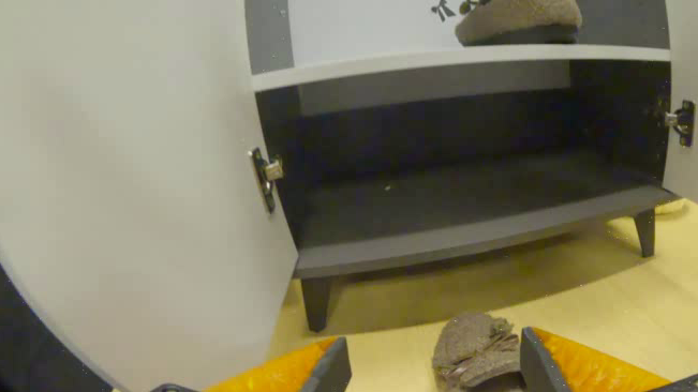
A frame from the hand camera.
Prompt: Taking depth into account, what's the distance between the surface at [612, 244] and the surface at [549, 382] (millimeters)? Leave out the unit.
Response: 444

Prompt: Compute the depth of the surface at [208, 34] in camera coordinates. Report lengths in millimeters. Leave out the unit.
Response: 204

Prompt: What depth does the camera see the surface at [612, 244] at (millimeters)? Leave out the unit.
Response: 398

Prompt: I'm trying to tell which is farther from the camera, the surface at [188, 70] or the surface at [549, 382].
Response: surface at [188, 70]

